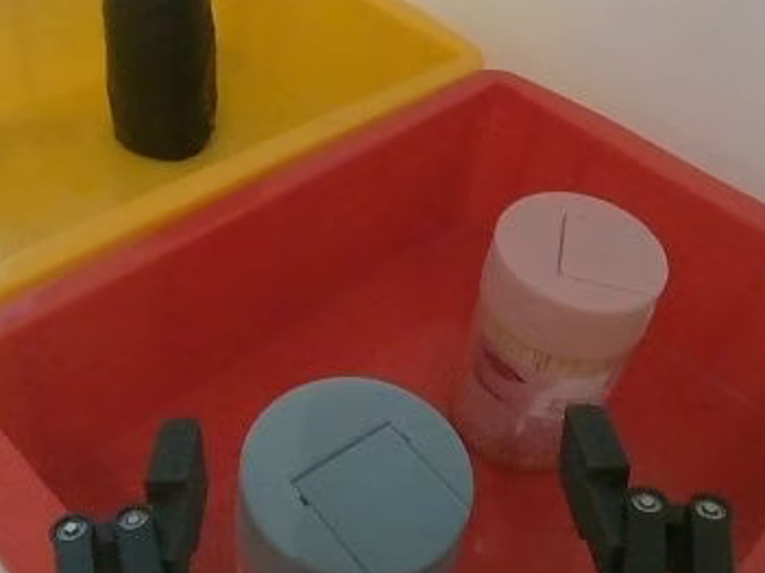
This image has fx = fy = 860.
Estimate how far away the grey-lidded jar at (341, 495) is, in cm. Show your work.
Physical size ≈ 4.9 cm
Edge pixels: (238, 495), (474, 495)
Size in pixels = 474 - 238 = 236 px
Depth = focal length * physical size / size in pixels = 860 * 4.9 / 236 = 17.9 cm
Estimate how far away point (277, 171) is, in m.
0.278
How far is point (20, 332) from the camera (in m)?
0.220
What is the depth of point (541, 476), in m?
0.276
